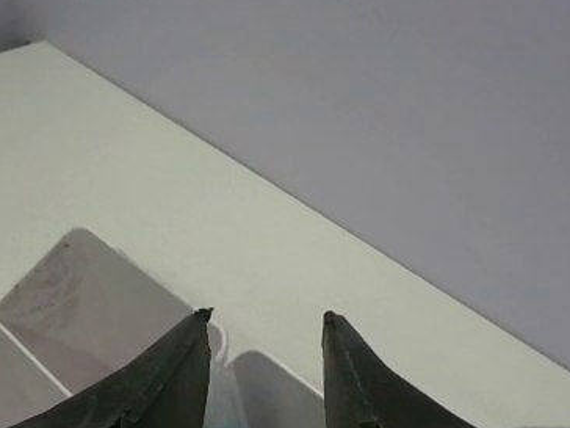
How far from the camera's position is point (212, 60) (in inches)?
19.90

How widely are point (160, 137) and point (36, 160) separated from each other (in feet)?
0.357

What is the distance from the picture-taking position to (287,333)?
15.53 inches

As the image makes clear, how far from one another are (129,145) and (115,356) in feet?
0.996

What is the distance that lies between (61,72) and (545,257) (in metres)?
0.515

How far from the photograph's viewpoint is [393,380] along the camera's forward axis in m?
0.099

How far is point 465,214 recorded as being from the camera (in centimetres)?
38.9

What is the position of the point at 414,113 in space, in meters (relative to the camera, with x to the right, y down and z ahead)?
(0.080, -0.062, 0.386)

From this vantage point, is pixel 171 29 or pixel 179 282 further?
pixel 171 29

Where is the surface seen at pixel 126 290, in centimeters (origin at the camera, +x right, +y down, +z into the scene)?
(-6.6, 3.2, 25.3)

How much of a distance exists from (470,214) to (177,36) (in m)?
0.290

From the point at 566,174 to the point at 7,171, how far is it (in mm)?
422

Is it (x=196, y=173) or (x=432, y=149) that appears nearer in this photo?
(x=432, y=149)

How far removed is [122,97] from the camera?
0.618m

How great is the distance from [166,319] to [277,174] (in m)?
0.283

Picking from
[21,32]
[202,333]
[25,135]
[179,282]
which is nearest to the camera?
[202,333]

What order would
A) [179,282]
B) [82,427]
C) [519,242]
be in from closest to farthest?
[82,427], [519,242], [179,282]

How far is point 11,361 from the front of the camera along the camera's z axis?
0.805ft

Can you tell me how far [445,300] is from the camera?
0.426 meters

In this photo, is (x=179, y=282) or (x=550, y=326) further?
(x=179, y=282)

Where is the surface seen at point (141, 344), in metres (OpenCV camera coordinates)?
(-0.062, 0.056, 0.262)

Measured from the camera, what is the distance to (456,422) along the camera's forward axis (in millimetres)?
81

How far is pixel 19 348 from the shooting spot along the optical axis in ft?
0.758
